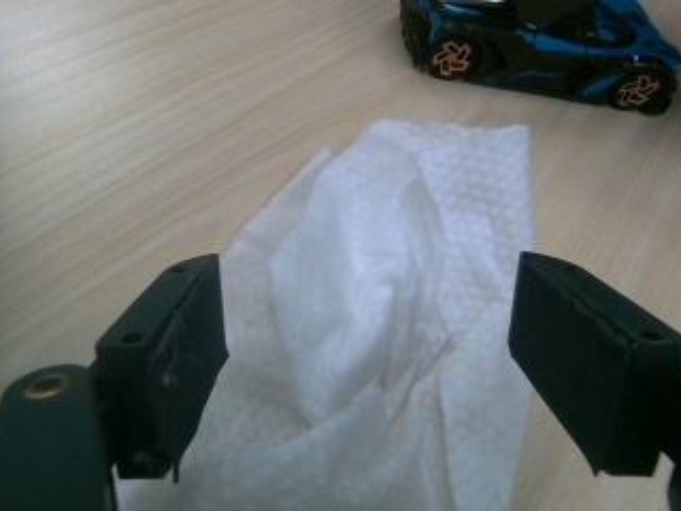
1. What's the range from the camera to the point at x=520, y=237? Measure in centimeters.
13.1
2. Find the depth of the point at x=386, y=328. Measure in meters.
0.110
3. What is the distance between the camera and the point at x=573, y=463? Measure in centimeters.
12.9
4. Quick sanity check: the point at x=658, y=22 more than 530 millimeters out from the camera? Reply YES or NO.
NO.
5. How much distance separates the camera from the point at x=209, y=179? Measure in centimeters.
15.9
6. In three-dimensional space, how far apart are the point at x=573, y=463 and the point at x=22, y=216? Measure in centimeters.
17.7
